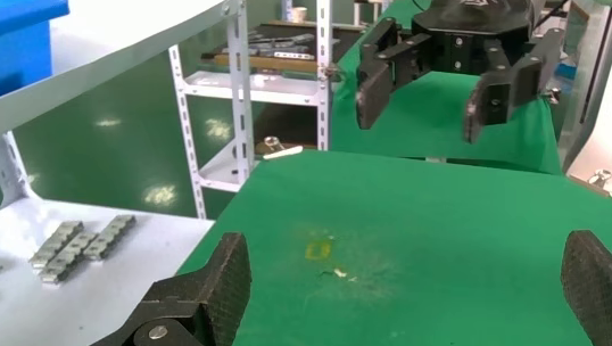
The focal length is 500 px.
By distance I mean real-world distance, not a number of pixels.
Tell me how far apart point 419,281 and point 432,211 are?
171 mm

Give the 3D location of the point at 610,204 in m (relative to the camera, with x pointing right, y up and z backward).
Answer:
(0.496, -0.049, -0.749)

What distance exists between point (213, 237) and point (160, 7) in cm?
29.2

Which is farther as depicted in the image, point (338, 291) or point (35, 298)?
point (35, 298)

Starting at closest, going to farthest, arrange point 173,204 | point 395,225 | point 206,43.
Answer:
point 395,225 < point 173,204 < point 206,43

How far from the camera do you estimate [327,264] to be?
632mm

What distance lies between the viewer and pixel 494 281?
59.2 cm

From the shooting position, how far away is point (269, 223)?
714 mm

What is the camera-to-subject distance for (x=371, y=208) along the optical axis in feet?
2.448

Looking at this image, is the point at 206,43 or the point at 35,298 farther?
the point at 206,43

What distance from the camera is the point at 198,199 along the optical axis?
1814 mm

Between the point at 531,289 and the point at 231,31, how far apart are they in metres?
0.539

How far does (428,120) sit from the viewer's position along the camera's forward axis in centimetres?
129.3

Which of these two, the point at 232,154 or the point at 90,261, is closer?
the point at 90,261

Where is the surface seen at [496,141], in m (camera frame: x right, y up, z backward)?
(0.512, 0.085, -1.288)

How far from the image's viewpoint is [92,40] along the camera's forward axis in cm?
49.5

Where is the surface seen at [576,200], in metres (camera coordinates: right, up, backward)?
(0.440, -0.044, -0.756)

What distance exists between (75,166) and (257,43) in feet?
4.447

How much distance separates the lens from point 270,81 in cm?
166.1

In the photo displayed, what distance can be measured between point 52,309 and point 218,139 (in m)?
2.157

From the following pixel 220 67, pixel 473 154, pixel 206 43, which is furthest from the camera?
pixel 206 43

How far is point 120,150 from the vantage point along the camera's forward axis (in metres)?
2.780

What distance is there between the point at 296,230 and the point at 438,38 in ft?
1.344
